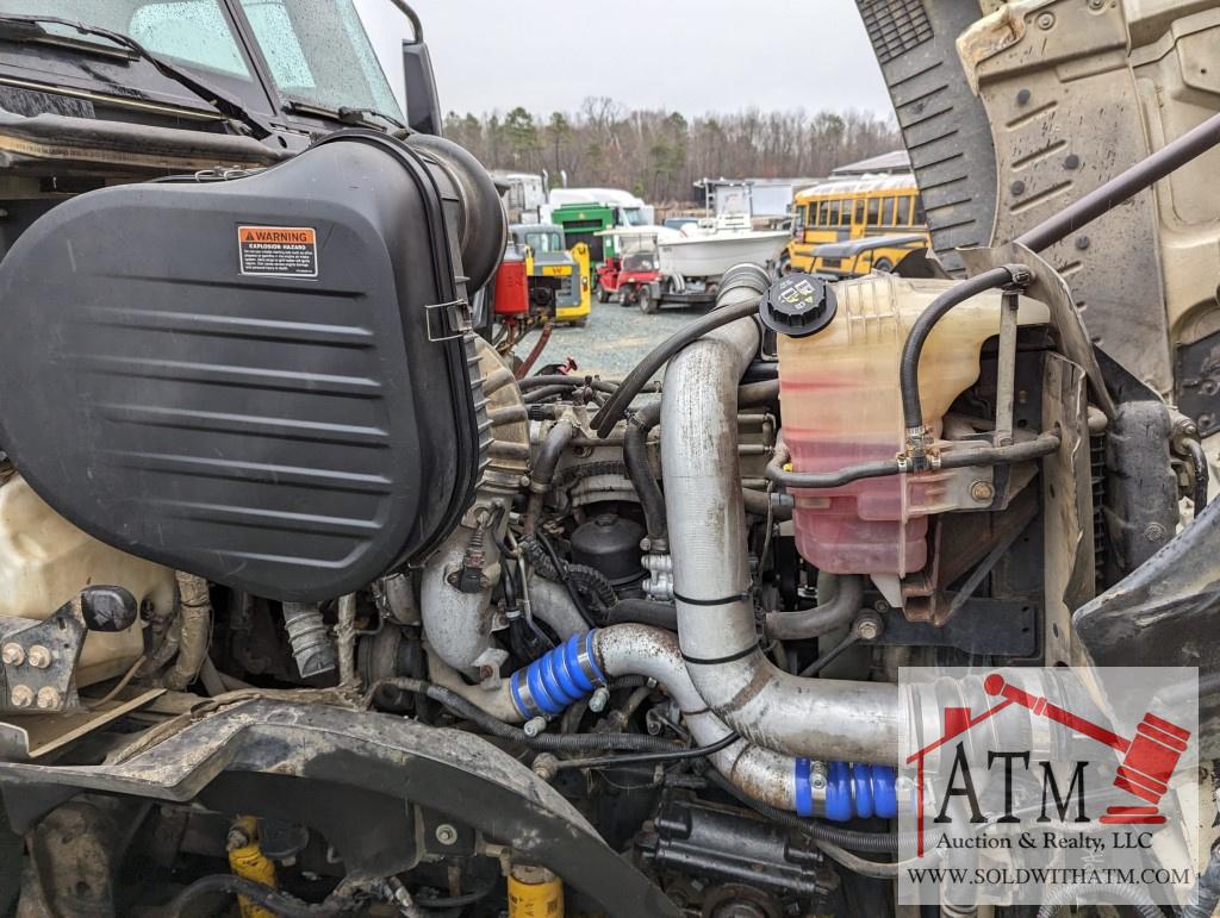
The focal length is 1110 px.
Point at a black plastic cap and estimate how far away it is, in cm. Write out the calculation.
Position in the image: (798, 305)
Opposite edges: (759, 313), (834, 298)
Span in pixels = √((834 − 759)² + (313 − 298)²) = 76 px
Actual span ≈ 9.6 cm
Depth = focal length × actual span ÷ span in pixels = 1110 × 9.6 ÷ 76 = 140.2 cm
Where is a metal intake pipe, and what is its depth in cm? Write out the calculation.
Position in the image: (727, 568)
Opposite edges: (679, 353), (801, 755)
Span in pixels = √((801 − 679)² + (755 − 353)²) = 420 px
Actual span ≈ 55.6 cm
Depth = focal length × actual span ÷ span in pixels = 1110 × 55.6 ÷ 420 = 146.9 cm
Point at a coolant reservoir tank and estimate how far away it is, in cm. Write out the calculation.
Position in the image: (871, 416)
Opposite edges: (829, 572), (915, 279)
Span in pixels = √((915 − 829)² + (572 − 279)²) = 305 px
Actual span ≈ 38.4 cm
Depth = focal length × actual span ÷ span in pixels = 1110 × 38.4 ÷ 305 = 139.8 cm
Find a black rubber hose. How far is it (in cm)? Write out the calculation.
Position in the image: (521, 734)
Opposite edges: (369, 691), (677, 749)
Span in pixels = √((677 − 369)² + (749 − 691)²) = 313 px
Actual span ≈ 45.4 cm
Depth = focal length × actual span ÷ span in pixels = 1110 × 45.4 ÷ 313 = 161.0 cm
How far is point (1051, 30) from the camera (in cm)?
222.1
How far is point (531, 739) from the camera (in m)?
1.611
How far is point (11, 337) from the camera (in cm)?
133.3
